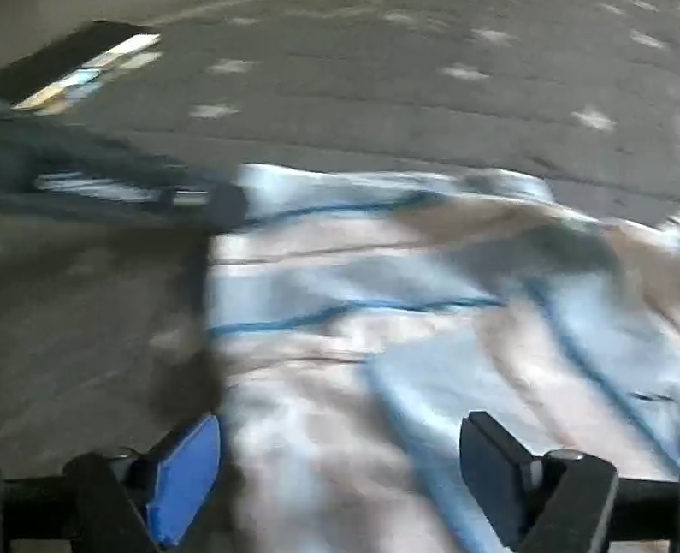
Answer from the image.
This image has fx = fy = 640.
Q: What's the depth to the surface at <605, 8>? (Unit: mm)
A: 470 millimetres
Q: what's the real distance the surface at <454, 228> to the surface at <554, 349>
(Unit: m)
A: 0.070 metres
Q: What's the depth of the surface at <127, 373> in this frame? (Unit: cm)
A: 21.3 centimetres
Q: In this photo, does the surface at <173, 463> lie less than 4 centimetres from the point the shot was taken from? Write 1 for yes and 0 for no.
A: 0
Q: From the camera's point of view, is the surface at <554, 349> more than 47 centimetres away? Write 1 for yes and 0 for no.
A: 0
